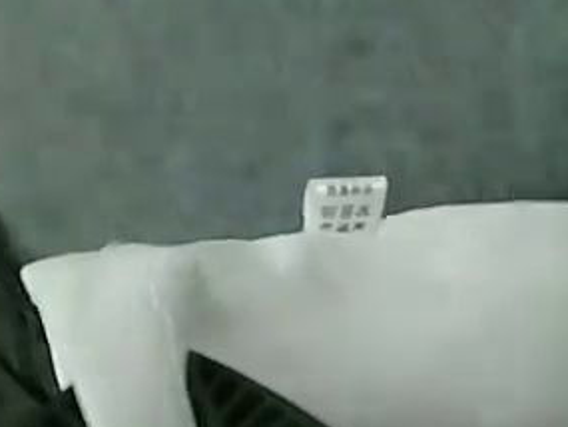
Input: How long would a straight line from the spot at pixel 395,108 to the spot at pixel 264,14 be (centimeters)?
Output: 8.4 cm.
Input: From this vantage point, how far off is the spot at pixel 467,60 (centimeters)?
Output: 38.3 cm.
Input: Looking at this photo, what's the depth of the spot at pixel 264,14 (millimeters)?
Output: 418 mm.
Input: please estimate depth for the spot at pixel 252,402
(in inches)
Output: 4.8 in.
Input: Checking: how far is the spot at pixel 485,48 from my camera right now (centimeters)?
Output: 38.4 cm.
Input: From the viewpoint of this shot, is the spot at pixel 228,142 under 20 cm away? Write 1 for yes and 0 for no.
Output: 0
